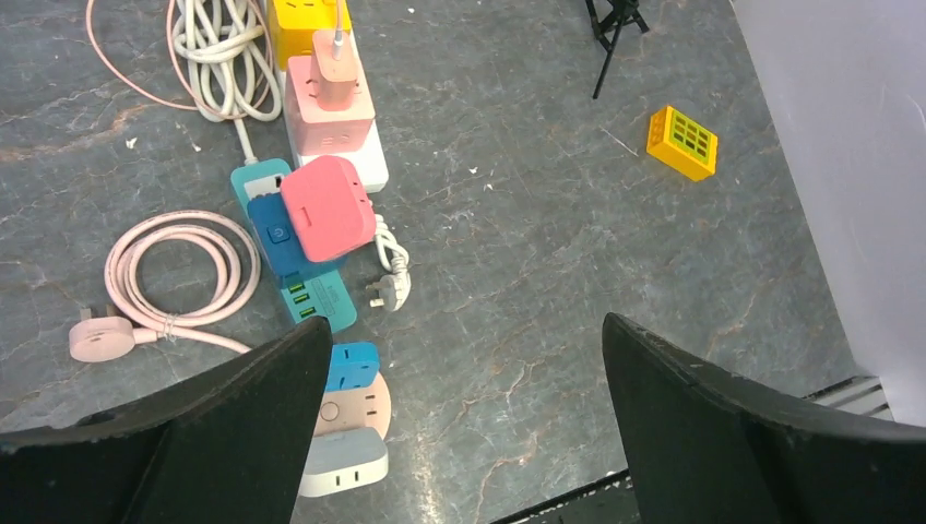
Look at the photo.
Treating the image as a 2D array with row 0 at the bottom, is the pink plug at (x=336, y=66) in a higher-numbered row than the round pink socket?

yes

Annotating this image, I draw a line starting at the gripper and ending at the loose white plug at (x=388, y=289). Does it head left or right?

left

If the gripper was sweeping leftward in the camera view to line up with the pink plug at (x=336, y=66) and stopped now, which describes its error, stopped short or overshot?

stopped short

